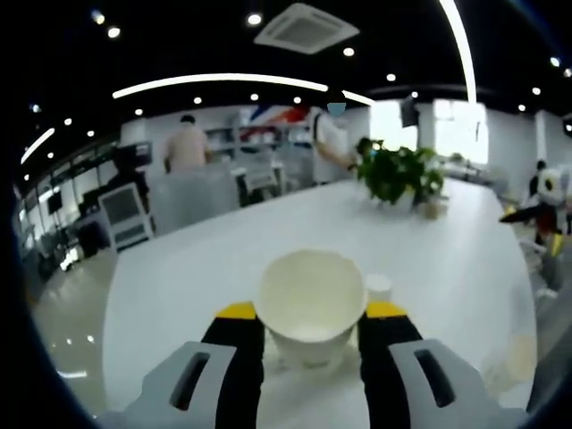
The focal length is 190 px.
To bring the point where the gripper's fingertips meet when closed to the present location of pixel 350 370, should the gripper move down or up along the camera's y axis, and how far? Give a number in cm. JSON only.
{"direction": "down", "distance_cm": 15.9}

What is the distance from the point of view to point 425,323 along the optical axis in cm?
24.7

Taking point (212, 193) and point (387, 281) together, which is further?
point (212, 193)

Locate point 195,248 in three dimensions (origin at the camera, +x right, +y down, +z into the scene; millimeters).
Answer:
(-376, 95, 567)

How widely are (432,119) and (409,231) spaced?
17.670 ft

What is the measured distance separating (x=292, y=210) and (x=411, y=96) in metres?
1.785

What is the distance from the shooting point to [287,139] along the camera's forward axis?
15.977ft

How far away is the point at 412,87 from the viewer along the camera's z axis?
326.2cm

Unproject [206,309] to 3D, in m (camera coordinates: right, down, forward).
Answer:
(-0.203, 0.183, 0.319)

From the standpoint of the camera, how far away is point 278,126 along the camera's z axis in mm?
4939

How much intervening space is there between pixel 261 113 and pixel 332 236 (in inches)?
214.70

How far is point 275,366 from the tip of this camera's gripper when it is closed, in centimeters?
19.0

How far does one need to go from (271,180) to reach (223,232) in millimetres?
2269

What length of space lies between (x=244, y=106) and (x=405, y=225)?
5.382 m

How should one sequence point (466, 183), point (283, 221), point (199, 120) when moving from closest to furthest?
point (283, 221) < point (466, 183) < point (199, 120)

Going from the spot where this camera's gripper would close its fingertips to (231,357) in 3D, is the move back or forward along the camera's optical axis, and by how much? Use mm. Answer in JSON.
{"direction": "back", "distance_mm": 67}

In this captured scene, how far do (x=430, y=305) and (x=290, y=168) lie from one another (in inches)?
114.44

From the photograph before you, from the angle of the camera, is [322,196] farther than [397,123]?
No

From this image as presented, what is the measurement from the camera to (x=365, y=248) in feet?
1.676

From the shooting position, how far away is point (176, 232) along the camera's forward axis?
2.286ft

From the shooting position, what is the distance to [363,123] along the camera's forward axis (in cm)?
550.3

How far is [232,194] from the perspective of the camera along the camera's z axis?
2.978ft

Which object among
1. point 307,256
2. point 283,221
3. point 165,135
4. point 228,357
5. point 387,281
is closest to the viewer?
point 228,357

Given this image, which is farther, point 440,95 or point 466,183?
point 440,95

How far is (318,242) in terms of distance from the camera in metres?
0.558

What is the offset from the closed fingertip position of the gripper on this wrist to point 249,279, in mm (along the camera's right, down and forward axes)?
(-128, 88, 293)

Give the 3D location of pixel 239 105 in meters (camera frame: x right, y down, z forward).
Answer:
(-1.824, -3.161, 4.379)
